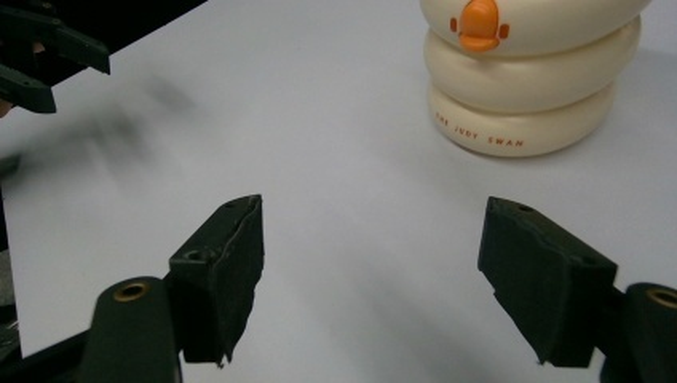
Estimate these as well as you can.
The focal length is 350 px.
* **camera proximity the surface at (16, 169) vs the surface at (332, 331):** The surface at (332, 331).
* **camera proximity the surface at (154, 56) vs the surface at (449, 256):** The surface at (449, 256).
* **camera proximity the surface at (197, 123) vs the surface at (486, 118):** The surface at (486, 118).
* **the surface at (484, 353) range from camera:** 5.6 in.
